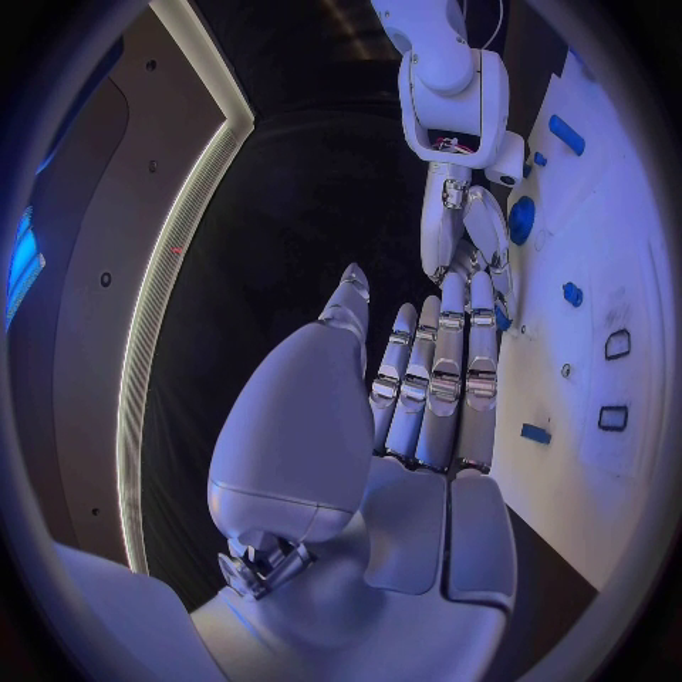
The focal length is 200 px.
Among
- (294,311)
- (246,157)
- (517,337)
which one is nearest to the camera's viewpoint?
(517,337)

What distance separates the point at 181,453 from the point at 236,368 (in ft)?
1.838

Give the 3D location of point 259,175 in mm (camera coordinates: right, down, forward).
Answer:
(-459, -727, 846)

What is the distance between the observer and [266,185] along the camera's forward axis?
2.680 ft

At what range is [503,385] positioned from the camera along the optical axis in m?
0.200

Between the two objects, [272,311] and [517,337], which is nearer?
[517,337]

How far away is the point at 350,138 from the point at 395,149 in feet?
0.752

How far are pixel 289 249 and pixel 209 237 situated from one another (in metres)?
0.592

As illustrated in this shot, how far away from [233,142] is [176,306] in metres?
1.011

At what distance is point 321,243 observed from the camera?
2.307ft

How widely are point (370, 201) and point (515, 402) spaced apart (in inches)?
28.40

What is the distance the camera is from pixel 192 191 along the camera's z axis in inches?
35.50

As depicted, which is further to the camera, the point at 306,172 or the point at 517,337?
the point at 306,172

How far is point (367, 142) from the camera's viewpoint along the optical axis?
0.714 metres

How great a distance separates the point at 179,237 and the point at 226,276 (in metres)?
0.608

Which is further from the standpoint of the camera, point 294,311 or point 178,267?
point 178,267

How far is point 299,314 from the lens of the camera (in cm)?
68.8

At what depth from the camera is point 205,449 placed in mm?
700

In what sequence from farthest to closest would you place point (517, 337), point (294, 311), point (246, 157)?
1. point (246, 157)
2. point (294, 311)
3. point (517, 337)

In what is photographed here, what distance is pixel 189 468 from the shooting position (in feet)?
2.325

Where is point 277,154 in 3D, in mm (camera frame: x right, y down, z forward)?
(-362, -826, 834)

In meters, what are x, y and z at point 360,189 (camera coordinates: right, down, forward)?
(0.065, -0.497, 0.695)

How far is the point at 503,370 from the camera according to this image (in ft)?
0.683
